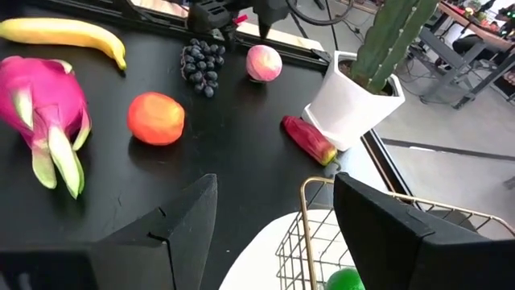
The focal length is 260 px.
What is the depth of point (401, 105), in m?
2.756
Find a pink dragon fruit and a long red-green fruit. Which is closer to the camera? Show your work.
Pink dragon fruit: at (43, 108), depth: about 27.8 cm
Long red-green fruit: at (306, 135), depth: about 46.5 cm
Compare the depths: 27.8 < 46.5
Closer to the camera: pink dragon fruit
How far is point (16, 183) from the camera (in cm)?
28.5
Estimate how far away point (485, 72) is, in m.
3.087
